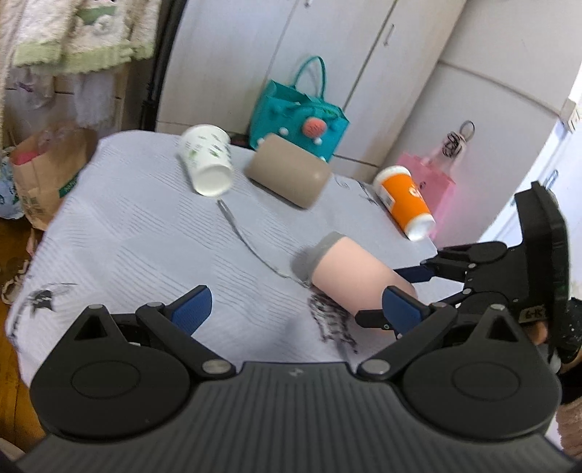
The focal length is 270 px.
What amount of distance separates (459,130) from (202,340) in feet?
3.752

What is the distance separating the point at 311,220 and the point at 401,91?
998mm

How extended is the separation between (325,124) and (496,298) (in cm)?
76.2

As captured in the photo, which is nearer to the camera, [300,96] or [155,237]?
[155,237]

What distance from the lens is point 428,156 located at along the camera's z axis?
3.298 ft

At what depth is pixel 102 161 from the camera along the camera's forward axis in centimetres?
30.1

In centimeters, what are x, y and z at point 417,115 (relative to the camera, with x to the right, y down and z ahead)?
(59.8, -52.5, 114.6)

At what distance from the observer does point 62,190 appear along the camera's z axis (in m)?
0.682

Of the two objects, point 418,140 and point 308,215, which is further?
point 418,140

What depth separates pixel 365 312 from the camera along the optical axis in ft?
0.783

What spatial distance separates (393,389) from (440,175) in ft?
3.389

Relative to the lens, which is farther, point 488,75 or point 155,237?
point 488,75

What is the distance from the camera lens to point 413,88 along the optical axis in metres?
1.057

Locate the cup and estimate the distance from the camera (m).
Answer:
[349,273], 0.253 m

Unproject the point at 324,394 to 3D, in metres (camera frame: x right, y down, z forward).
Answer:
(0.007, 0.037, 0.050)

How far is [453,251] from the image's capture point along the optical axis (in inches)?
9.70

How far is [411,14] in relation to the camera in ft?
2.591

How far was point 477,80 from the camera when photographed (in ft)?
2.669
